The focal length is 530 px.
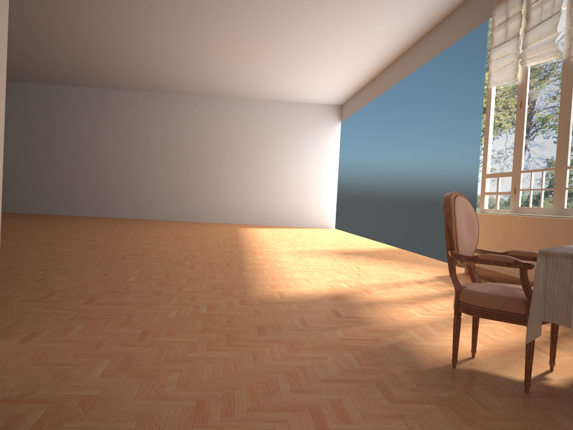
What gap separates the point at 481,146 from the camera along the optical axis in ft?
42.0

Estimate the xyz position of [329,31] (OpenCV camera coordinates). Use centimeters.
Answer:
(80, -340, 978)

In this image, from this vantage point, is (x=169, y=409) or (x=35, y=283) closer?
(x=169, y=409)

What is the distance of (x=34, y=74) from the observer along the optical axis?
14.8 metres

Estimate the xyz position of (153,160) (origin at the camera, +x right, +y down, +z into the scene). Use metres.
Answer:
(-4.19, -1.72, 16.55)

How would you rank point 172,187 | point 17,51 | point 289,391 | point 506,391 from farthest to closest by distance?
point 172,187, point 17,51, point 506,391, point 289,391

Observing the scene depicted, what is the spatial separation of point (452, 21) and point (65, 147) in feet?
40.4

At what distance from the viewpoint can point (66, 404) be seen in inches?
79.8

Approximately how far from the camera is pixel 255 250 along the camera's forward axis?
27.8 ft

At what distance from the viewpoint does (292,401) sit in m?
2.18

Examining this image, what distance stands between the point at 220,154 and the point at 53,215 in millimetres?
5476

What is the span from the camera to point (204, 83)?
1489 cm

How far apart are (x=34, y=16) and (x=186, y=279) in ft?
24.1

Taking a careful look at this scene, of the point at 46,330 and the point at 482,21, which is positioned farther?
the point at 482,21

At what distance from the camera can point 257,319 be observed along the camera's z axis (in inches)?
144

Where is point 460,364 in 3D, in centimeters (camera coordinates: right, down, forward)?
(94, 80, 284)

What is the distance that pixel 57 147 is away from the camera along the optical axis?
1626cm

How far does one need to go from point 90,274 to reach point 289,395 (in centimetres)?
352

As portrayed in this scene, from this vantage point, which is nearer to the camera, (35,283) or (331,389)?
(331,389)

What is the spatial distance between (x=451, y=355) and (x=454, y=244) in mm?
701

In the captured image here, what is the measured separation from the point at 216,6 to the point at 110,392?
311 inches

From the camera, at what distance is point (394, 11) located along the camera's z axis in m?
8.62

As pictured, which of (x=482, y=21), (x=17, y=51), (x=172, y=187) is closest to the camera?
(x=482, y=21)
